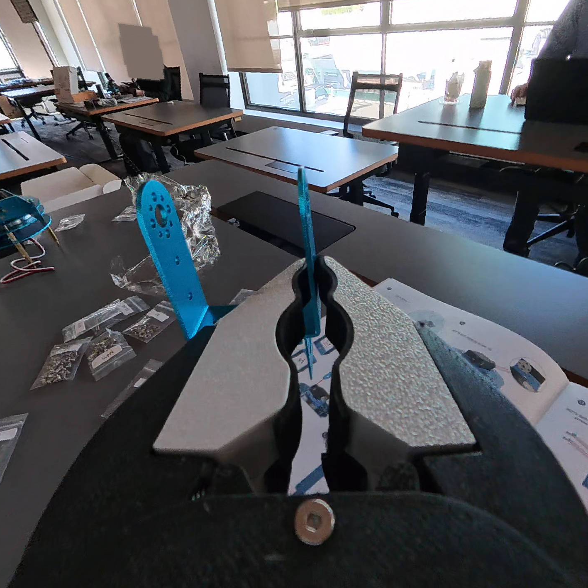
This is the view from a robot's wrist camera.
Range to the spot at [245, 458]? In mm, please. Maybe 68mm.
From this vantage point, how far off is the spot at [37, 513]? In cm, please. Its depth is about 25cm.
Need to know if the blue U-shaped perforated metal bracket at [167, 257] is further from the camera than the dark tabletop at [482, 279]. nope
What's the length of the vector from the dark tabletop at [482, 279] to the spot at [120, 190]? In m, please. They're about 0.73m apart.
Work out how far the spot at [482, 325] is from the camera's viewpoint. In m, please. Its depth is about 0.31m.
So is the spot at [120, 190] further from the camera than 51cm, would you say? yep
